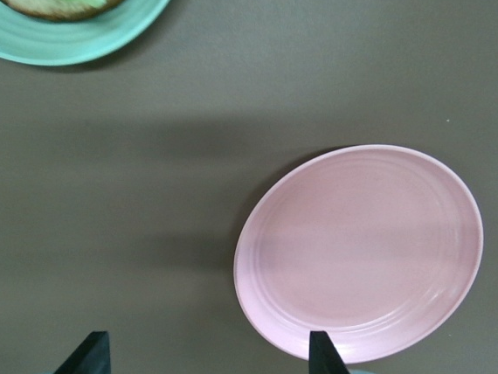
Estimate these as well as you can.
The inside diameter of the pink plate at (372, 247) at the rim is 0.19 m.
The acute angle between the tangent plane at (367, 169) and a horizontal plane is 23°.
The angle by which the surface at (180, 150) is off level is 0°.
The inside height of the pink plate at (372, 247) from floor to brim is 0.02 m.
